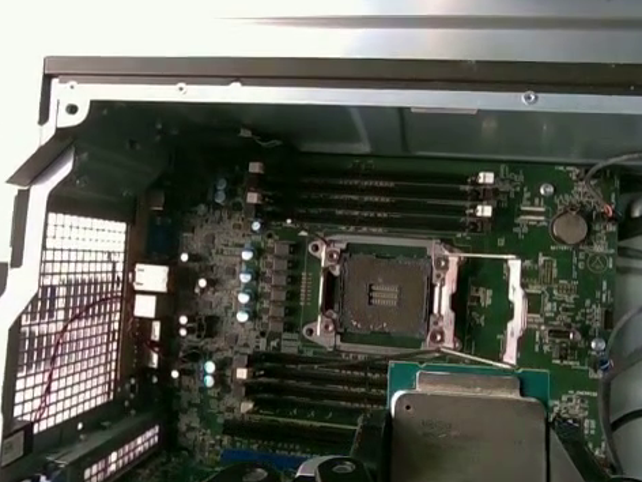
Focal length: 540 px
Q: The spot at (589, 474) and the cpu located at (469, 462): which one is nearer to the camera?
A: The nearer one is the spot at (589, 474).
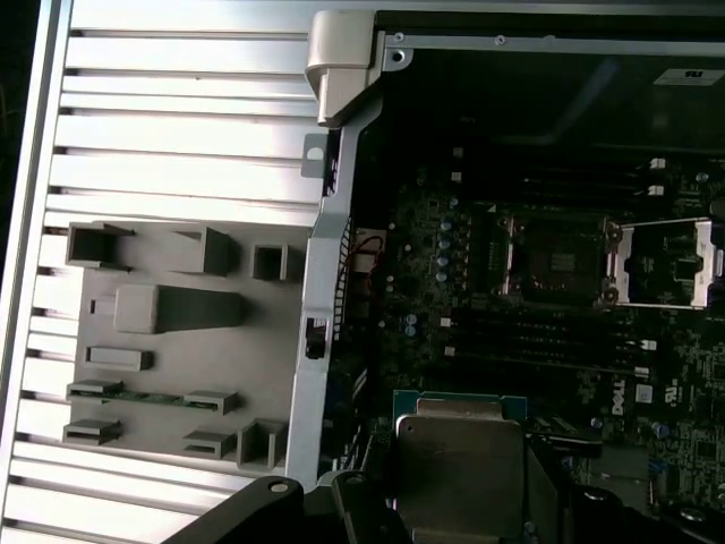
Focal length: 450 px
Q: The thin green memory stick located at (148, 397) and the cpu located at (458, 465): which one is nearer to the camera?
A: The nearer one is the cpu.
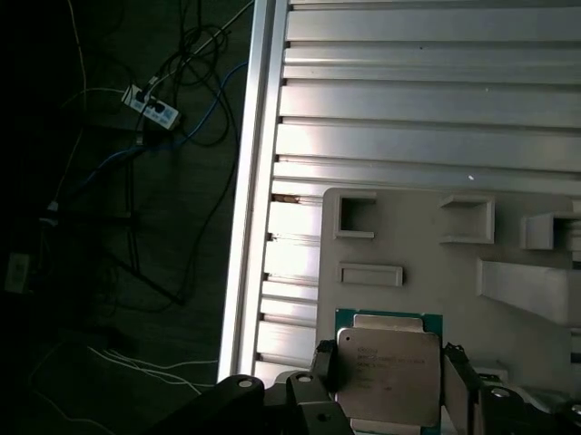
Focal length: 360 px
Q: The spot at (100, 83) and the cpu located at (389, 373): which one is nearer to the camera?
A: The nearer one is the cpu located at (389, 373).
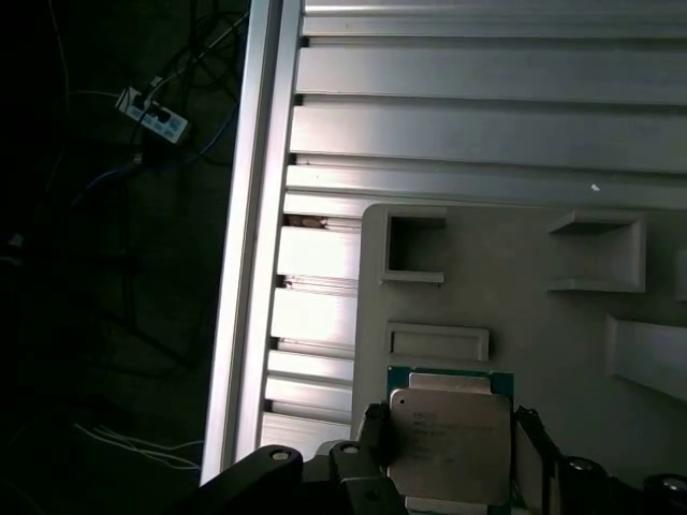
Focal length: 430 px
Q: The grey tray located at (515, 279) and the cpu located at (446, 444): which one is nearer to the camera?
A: The nearer one is the cpu.
